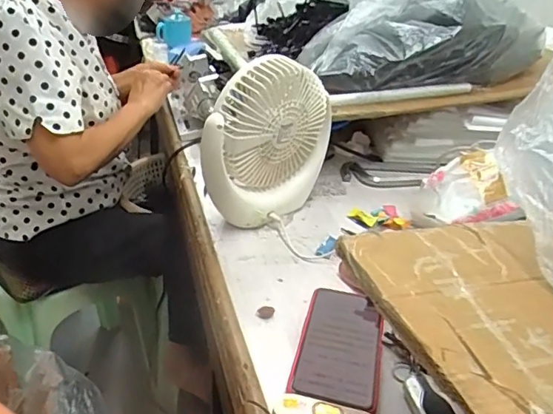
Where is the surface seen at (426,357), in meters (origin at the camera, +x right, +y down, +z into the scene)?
(0.093, 0.094, 0.330)

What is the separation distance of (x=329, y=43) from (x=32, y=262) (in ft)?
2.288

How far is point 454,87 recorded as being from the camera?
0.838 meters

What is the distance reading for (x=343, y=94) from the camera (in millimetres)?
811

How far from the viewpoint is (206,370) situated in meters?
1.009

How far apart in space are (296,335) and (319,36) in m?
0.559

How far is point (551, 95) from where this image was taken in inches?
18.81

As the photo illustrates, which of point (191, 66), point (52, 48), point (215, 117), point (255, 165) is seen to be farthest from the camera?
point (191, 66)

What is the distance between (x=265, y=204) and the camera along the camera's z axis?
0.710m

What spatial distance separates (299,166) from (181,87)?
1.634ft

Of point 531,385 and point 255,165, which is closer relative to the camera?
point 531,385

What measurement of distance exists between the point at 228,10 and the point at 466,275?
6.518 feet

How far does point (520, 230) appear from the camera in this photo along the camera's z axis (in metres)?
0.470

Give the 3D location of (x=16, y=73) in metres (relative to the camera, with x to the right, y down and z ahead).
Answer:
(-0.380, -0.196, 0.739)

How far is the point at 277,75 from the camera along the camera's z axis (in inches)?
24.49

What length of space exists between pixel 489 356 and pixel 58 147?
26.08 inches

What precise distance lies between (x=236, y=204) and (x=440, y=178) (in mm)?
264

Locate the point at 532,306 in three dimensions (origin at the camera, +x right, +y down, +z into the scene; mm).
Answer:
(179, 70, 376)

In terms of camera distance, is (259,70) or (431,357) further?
(259,70)

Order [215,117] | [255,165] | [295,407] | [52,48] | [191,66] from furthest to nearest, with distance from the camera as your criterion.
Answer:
[191,66], [52,48], [255,165], [215,117], [295,407]

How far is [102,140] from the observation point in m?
0.869

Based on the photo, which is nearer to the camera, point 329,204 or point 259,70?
point 259,70

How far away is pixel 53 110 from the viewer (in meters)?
0.755
